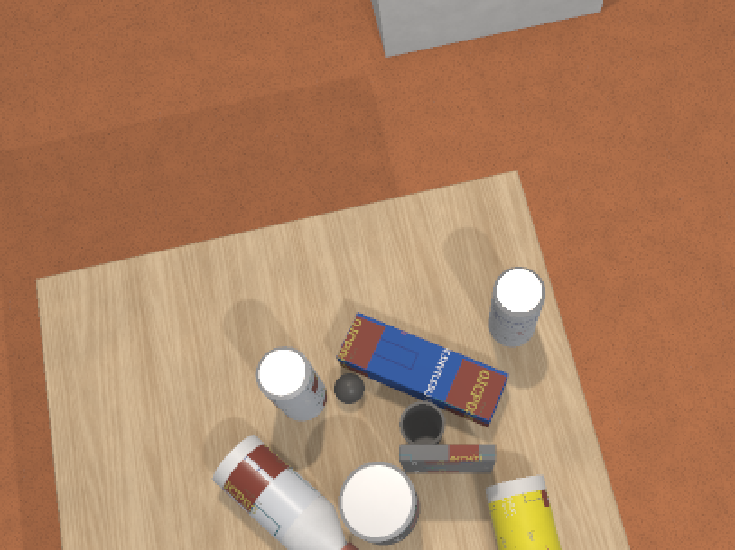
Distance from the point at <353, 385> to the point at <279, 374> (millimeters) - 119mm
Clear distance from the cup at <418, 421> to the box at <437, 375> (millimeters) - 10mm
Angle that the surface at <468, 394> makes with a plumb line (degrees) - 90°
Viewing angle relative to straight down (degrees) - 19°
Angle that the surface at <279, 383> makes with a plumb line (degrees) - 90°
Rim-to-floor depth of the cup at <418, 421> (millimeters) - 65mm
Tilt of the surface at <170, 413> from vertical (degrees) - 90°
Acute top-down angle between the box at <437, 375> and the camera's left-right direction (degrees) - 24°
